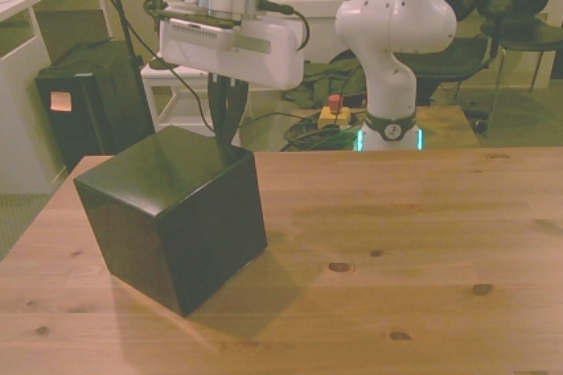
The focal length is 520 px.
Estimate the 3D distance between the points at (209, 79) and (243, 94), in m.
0.048
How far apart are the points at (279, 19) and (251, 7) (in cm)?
3.4
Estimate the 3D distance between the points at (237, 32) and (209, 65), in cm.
5.9
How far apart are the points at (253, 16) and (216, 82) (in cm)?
10.0
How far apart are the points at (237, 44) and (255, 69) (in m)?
0.039
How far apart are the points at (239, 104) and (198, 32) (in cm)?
10.2
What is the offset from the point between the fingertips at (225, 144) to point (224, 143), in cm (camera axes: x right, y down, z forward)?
0.1, -0.1, -1.3
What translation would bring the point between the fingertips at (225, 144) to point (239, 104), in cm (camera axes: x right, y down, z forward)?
2.4, -4.9, -3.0
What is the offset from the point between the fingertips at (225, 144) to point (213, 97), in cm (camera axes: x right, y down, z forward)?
-1.0, -5.9, -2.9
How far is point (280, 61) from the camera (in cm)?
60.2
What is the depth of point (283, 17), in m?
0.599
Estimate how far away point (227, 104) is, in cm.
66.4
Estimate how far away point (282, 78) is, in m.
0.608
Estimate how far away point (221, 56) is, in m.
0.637
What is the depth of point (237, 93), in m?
0.652
